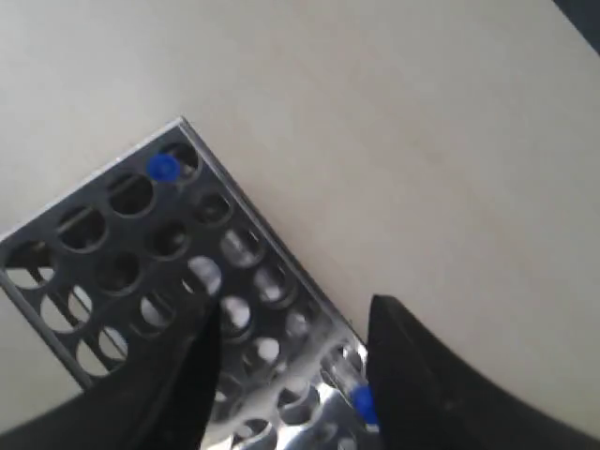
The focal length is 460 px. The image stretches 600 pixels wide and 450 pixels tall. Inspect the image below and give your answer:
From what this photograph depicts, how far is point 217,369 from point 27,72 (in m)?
0.268

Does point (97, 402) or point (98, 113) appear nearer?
point (97, 402)

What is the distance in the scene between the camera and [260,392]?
21.3cm

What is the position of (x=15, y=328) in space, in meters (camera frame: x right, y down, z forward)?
(-0.167, 0.072, 0.274)

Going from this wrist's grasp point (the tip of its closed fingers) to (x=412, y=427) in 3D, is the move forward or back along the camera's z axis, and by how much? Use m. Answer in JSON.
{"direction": "back", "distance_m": 0.036}

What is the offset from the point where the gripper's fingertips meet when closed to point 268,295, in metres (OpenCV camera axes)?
(-0.014, 0.011, 0.102)

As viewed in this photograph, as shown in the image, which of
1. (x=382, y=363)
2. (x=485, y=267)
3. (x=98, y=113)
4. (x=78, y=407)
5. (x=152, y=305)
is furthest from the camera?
(x=485, y=267)

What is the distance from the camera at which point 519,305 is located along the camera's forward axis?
331mm

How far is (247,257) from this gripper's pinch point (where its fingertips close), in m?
0.106

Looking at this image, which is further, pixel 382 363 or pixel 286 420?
pixel 286 420

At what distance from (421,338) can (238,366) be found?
13.8 centimetres

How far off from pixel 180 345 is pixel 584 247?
348 millimetres

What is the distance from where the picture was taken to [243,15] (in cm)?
32.7

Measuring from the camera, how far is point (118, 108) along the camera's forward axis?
0.994ft

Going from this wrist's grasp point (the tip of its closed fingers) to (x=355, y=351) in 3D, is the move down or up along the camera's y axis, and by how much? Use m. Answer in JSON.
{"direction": "down", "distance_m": 0.038}

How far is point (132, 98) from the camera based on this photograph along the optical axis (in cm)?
30.5

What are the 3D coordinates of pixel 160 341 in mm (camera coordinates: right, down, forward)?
(-27, 26, 90)

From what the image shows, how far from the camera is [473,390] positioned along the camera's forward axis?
0.250ft

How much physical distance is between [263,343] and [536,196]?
0.242 meters

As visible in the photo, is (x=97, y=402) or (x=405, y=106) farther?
(x=405, y=106)

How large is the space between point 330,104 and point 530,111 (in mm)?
155

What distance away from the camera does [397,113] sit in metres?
0.336

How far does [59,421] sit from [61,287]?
0.158 meters

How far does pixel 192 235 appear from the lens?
21.6cm

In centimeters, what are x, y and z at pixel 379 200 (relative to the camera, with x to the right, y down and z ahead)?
(5.6, -0.4, 32.5)

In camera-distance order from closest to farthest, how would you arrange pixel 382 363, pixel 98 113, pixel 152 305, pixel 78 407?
pixel 78 407, pixel 382 363, pixel 152 305, pixel 98 113

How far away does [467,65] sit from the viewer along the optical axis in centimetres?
35.1
